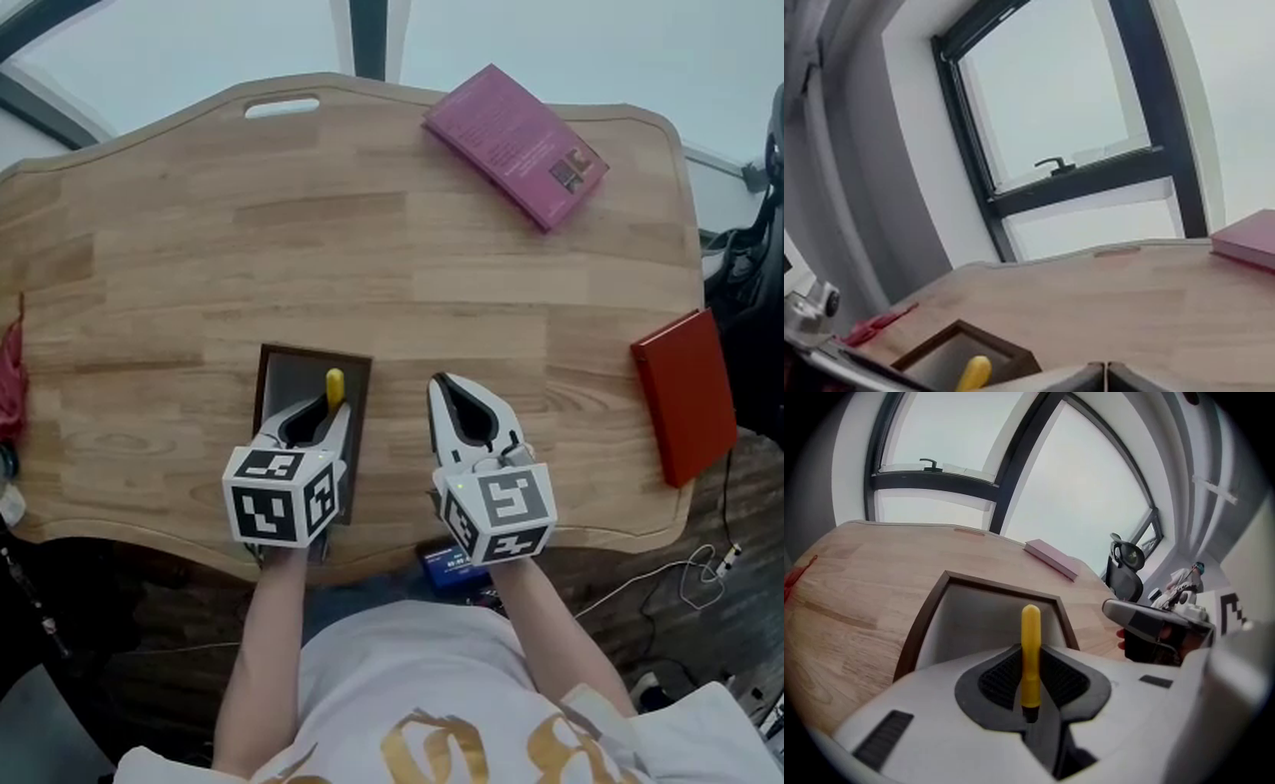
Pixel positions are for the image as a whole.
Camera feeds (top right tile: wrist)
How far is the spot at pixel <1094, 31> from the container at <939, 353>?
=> about 998 millimeters
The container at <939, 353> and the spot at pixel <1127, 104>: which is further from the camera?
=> the spot at pixel <1127, 104>
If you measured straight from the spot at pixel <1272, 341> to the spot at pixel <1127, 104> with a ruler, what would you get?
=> about 829 millimeters
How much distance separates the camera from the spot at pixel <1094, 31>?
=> about 835 millimeters
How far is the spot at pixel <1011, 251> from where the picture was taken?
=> about 1320 millimeters
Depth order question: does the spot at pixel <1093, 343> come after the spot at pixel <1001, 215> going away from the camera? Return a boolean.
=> false
